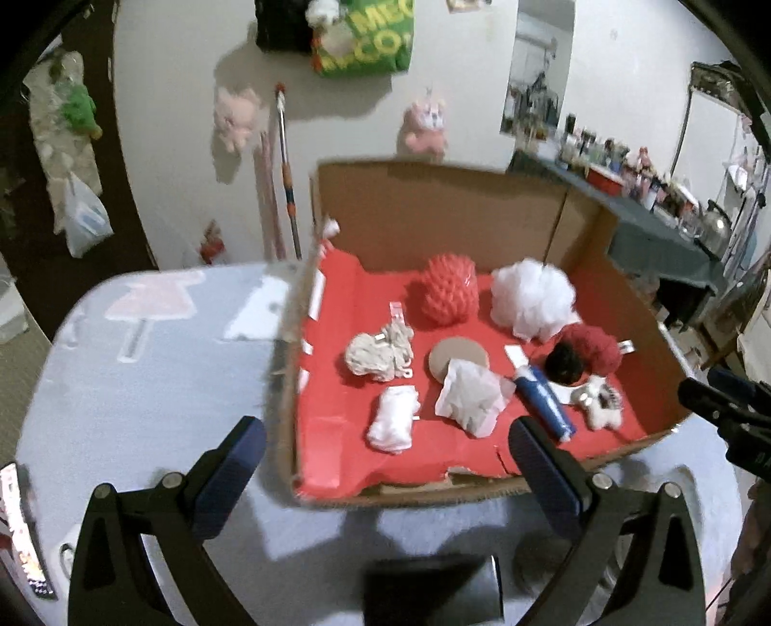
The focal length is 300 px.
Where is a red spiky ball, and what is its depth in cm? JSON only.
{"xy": [450, 289], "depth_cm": 26.4}
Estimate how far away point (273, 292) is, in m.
0.316
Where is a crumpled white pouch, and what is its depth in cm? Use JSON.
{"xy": [470, 397], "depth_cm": 21.5}
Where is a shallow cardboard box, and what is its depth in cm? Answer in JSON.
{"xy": [433, 202], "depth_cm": 28.7}
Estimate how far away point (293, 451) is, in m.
0.146
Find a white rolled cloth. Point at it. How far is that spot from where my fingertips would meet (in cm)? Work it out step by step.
Where the fingertips would meet: at (385, 411), depth ≈ 13.1 cm
White rolled cloth: at (392, 419), depth ≈ 20.0 cm
Ahead = object depth - fingertip depth = 20.0 - 13.1 = 6.9 cm
Right of the fingertips ≈ 0.5 cm
Down from the fingertips ≈ 2.5 cm
Distance = sqrt(ahead^2 + right^2 + down^2) = sqrt(6.9^2 + 0.5^2 + 2.5^2) = 7.4 cm
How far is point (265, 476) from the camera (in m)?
0.183
